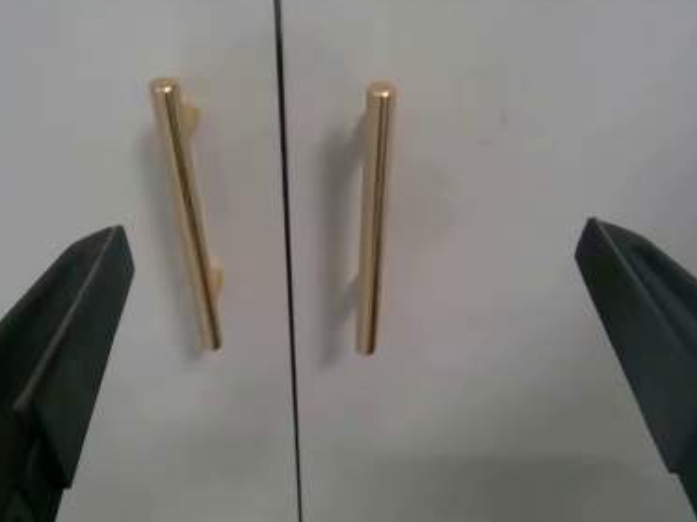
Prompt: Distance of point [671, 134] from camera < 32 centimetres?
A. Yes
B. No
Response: A.

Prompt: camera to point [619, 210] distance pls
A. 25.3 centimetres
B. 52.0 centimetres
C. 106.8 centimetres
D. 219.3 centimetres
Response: A.

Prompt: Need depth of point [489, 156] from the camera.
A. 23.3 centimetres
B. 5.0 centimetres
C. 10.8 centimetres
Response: A.

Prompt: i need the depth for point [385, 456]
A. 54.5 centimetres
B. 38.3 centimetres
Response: B.

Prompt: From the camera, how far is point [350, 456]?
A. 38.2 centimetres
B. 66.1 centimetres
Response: A.

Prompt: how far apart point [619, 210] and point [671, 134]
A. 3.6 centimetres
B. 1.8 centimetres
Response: A.

